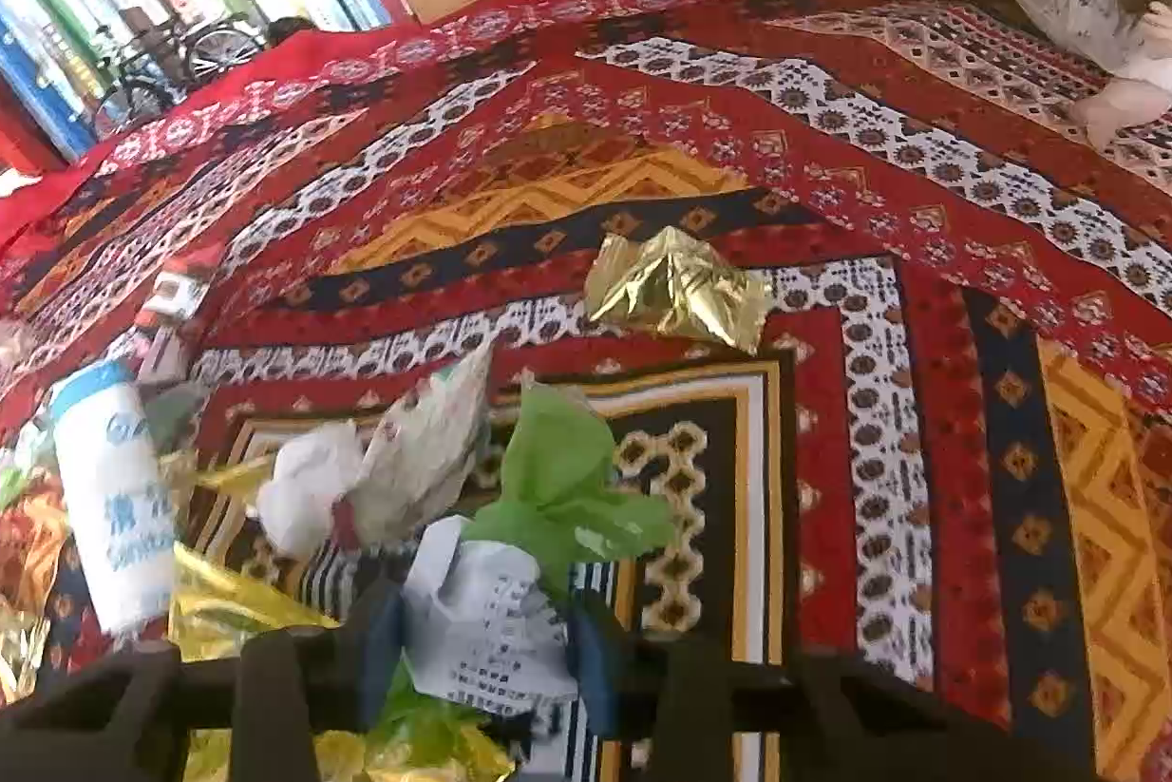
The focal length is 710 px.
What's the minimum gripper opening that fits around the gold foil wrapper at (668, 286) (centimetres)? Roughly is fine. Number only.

4

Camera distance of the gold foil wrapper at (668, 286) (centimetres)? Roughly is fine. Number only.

24

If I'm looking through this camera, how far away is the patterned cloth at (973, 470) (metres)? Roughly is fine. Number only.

0.19

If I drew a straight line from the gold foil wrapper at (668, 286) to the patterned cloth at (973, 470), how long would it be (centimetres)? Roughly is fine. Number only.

13

